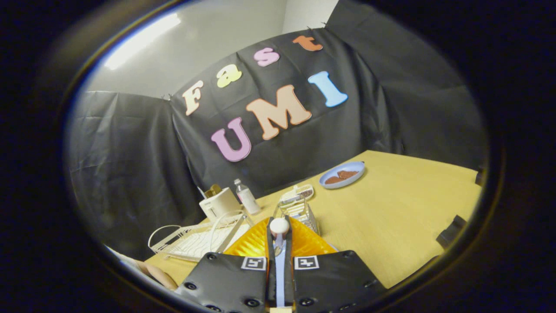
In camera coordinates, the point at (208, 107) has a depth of 103.6 cm.
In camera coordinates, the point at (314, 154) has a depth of 91.0 cm.
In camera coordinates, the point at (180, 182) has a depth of 100.5 cm.
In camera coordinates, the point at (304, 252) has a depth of 7.9 cm.
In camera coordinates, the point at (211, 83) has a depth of 100.6 cm.
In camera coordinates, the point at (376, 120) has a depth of 71.7 cm.
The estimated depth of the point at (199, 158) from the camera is 112.8 cm.
